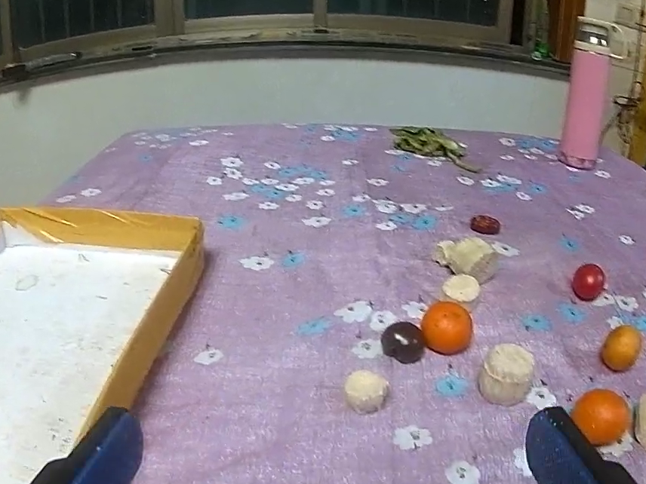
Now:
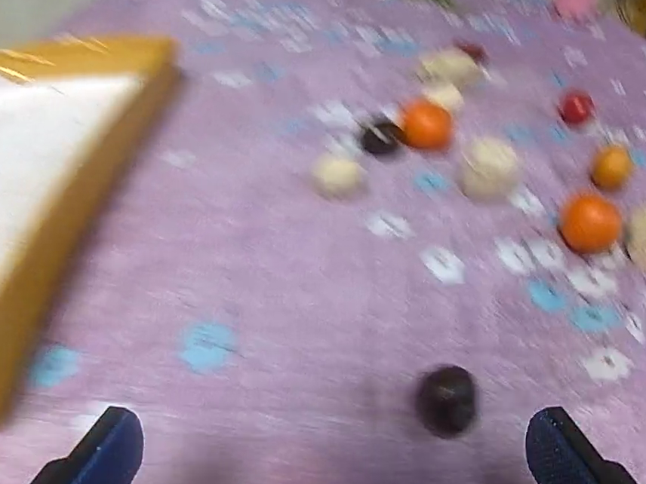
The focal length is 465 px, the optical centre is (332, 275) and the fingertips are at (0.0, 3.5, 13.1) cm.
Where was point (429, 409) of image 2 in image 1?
out of view
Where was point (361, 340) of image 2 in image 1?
out of view
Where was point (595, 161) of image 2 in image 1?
[606, 341]
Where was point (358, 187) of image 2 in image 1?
[381, 399]
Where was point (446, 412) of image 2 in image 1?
out of view
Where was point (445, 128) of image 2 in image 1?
[464, 330]
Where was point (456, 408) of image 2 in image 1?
out of view
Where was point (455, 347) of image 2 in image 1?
out of view
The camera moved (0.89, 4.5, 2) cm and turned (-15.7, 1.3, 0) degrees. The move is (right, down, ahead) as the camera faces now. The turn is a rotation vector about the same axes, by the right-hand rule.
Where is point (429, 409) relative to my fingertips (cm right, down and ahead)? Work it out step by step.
In image 1: out of view, so can't triangulate
Depth by eye ≈ 15.2 cm
Right of the camera ≈ 3.3 cm
Down from the camera ≈ 4.6 cm
From the fingertips = (right, down, depth) − fingertips = (3.3, 4.6, 15.2) − (0.0, 3.5, 13.1) = (3.3, 1.1, 2.1) cm
Between the fingers? no
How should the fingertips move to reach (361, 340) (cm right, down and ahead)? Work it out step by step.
In image 1: out of view, so can't triangulate
Depth by eye ≈ 18.5 cm
Right of the camera = (x − centre x) × depth / focal length = (361 − 332) × 18.5 / 465 = 1.2 cm
Down from the camera = (y − centre y) × depth / focal length = (340 − 275) × 18.5 / 465 = 2.6 cm
From the fingertips = (right, down, depth) − fingertips = (1.2, 2.6, 18.5) − (0.0, 3.5, 13.1) = (1.2, -0.9, 5.4) cm
Between the fingers? no
